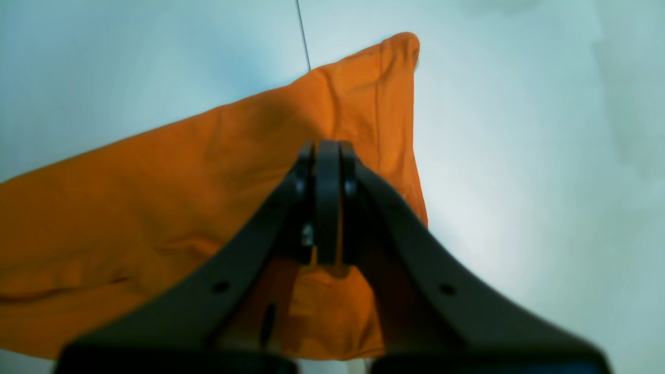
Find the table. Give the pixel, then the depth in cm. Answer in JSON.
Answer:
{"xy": [520, 155], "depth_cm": 19.3}

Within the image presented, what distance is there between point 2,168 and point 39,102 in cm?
6.5

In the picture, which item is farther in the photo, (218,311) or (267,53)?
(267,53)

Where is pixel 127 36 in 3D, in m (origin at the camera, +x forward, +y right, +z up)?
(0.207, -0.151, 0.111)

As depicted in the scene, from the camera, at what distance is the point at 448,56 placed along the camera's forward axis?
7.72 inches

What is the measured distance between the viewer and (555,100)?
0.620 ft

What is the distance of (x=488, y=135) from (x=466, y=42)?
0.066 metres

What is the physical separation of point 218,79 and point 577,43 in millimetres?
246

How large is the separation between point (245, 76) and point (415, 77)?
4.77 inches

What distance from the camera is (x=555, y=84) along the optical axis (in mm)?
188

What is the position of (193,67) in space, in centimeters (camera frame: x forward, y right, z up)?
(20.6, -10.2, 8.7)

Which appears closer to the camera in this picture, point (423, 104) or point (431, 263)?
point (431, 263)

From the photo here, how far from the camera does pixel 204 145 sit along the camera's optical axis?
21.3 cm

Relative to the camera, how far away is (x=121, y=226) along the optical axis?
0.213 metres

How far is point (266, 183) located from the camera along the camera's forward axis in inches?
8.27

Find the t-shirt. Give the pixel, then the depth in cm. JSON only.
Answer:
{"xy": [156, 181], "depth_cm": 21.2}

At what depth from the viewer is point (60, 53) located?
0.693ft

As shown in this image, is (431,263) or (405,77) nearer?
(431,263)

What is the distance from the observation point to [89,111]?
21.4cm
